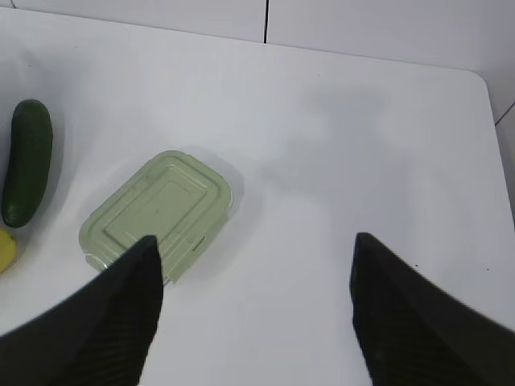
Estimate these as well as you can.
Should a person facing the camera turn left to look at the cucumber? Answer: no
To push the lunch box near (158, 212) off the farther of the photo's left and right edges, which side of it do I poke, right or left? Answer: left
The cucumber should sit in the middle of the final image. Adding canvas is not allowed, only trimming: which side, right or left? Answer: right
